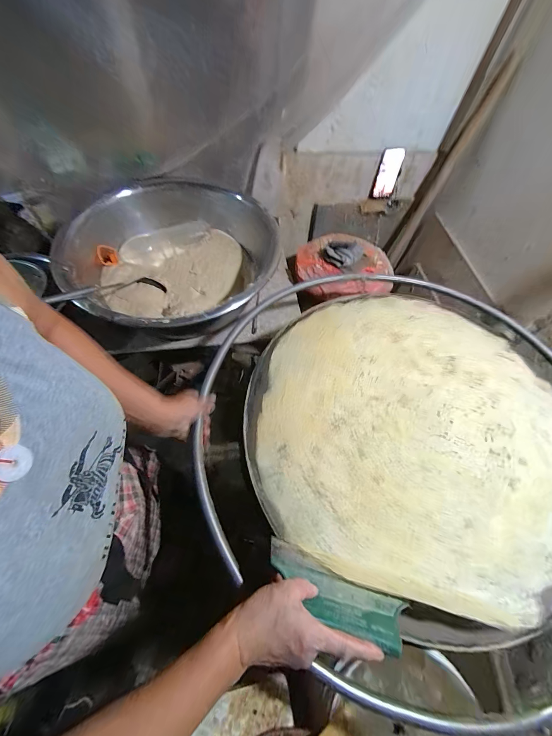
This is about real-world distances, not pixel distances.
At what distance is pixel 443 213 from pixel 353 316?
774 millimetres

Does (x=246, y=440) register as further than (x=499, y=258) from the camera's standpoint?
No

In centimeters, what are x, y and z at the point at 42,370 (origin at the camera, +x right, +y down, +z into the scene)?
(-19.1, 0.2, 23.9)

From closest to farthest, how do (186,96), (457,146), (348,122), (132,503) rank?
(132,503)
(186,96)
(348,122)
(457,146)

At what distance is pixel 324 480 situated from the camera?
0.490 meters

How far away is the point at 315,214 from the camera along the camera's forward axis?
114.6 centimetres

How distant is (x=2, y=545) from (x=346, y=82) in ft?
3.900

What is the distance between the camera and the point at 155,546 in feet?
2.224

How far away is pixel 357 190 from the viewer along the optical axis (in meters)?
1.064

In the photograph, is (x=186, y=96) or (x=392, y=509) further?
(x=186, y=96)

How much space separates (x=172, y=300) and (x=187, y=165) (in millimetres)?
437

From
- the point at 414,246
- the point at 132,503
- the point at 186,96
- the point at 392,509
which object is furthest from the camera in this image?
the point at 414,246

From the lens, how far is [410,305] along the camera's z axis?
27.48 inches

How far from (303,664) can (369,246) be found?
3.485ft

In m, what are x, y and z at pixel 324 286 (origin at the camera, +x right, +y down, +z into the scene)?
(0.153, -0.256, 0.916)

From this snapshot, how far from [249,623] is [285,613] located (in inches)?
1.55

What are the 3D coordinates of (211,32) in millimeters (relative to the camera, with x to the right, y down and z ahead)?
(-150, -784, 680)

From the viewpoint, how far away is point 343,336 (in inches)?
25.37

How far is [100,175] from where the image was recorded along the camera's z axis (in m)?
0.942

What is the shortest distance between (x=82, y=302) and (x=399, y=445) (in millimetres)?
742

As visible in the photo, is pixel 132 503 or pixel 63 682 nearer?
pixel 132 503

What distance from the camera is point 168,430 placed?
0.494 m

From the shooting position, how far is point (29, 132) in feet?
2.838
